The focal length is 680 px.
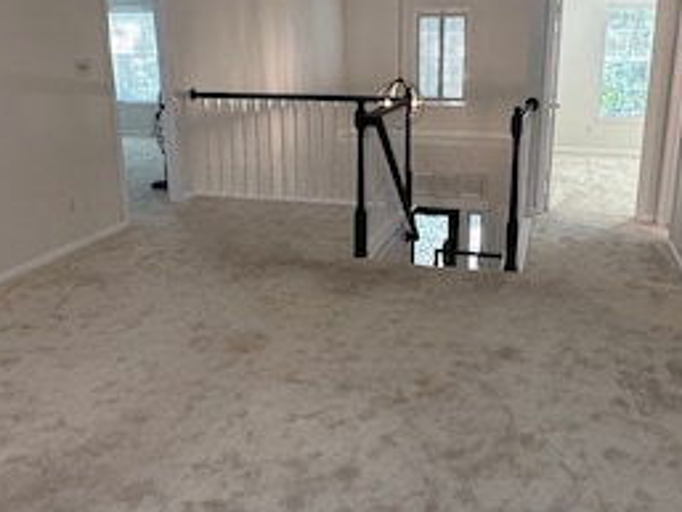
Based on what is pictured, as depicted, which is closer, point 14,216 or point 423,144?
point 14,216

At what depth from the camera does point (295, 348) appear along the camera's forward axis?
3.51 m

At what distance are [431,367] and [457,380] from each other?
0.57 ft

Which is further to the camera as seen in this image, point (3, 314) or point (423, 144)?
point (423, 144)

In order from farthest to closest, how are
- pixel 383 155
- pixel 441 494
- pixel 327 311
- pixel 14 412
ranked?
pixel 383 155
pixel 327 311
pixel 14 412
pixel 441 494

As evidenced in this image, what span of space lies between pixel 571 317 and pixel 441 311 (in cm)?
73

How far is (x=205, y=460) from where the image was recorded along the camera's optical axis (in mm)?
2637

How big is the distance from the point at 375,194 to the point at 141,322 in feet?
8.97

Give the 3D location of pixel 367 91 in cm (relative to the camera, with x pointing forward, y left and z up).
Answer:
(1071, -48, 266)

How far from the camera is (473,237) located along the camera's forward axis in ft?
25.7

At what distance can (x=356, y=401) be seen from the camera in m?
3.00

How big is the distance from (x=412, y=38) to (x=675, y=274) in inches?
271

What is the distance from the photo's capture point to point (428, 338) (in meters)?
3.57

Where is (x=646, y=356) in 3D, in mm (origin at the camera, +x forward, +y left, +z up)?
(3262, -1521, -490)

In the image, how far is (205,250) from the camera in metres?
5.10

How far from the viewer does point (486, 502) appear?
2.33m

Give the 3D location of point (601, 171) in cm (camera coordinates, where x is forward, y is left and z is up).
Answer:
(767, -308, 101)

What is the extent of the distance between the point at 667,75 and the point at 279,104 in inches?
133

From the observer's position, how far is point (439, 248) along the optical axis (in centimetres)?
725

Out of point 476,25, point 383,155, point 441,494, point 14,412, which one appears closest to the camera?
point 441,494

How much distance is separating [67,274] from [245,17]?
13.0 ft

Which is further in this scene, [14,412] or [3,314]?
[3,314]

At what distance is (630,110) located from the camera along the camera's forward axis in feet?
27.9
